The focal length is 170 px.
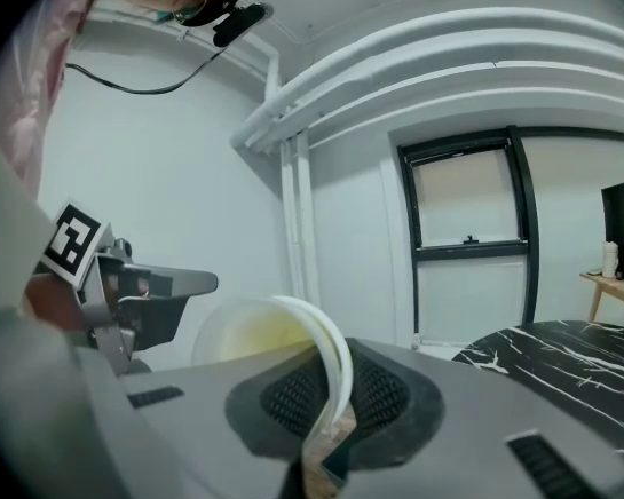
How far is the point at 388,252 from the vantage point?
1.085 meters

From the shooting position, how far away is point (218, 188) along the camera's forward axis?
4.161ft

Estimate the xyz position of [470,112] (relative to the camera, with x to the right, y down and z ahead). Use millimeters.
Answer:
(937, -870, 632)

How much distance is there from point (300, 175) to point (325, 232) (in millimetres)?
491

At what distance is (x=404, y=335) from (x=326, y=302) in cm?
68.8

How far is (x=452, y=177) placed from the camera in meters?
0.992

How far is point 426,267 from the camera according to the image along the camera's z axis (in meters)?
1.179

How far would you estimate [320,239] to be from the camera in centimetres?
144.9

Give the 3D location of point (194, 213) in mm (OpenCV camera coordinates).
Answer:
(-849, -256, 1135)

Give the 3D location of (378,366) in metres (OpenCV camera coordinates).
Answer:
(0.030, 0.055, 0.067)

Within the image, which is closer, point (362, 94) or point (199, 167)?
point (362, 94)

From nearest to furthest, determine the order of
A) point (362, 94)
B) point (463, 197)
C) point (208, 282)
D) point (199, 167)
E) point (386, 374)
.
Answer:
point (386, 374), point (208, 282), point (362, 94), point (463, 197), point (199, 167)

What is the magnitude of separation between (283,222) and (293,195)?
1.396 ft

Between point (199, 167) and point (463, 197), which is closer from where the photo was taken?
point (463, 197)

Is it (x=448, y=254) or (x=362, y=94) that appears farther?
(x=448, y=254)

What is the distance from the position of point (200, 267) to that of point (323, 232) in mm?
962

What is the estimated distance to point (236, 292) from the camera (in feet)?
4.311

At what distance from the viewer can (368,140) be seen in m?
1.105

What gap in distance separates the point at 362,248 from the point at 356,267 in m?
0.147

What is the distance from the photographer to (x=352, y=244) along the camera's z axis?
1.262 meters

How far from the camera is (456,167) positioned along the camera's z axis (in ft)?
3.153

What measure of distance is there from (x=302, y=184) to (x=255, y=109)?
1.140 meters

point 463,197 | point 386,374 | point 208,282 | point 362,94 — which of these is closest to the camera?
point 386,374
